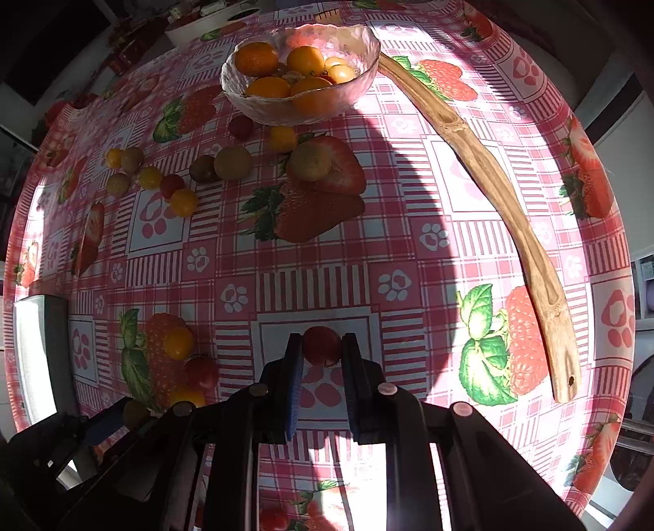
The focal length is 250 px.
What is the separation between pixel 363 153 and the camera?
15.8cm

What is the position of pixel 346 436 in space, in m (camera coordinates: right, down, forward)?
(0.015, 0.093, 0.128)

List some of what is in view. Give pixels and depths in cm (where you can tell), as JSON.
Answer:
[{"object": "long curved wooden stick", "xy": [503, 196], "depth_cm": 13.1}, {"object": "red tomato", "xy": [322, 345], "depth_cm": 11.7}, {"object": "glass bowl", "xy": [301, 110]}]

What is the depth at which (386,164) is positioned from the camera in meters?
0.154

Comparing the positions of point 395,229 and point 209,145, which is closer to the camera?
point 395,229

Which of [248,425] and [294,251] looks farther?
[294,251]

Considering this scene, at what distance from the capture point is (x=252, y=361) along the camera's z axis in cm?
14.3

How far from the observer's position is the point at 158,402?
0.145m

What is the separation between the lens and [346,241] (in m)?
0.148

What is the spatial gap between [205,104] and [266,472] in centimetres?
32.2

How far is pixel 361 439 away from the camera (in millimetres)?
68

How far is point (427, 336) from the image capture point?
132mm

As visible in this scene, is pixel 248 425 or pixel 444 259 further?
pixel 444 259

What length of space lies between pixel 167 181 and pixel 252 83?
101 millimetres

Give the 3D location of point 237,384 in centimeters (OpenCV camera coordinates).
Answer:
(-5.2, 6.6, 14.1)

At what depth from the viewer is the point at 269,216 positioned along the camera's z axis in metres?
0.157

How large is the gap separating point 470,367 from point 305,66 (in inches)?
9.97

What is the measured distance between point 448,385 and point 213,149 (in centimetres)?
24.2
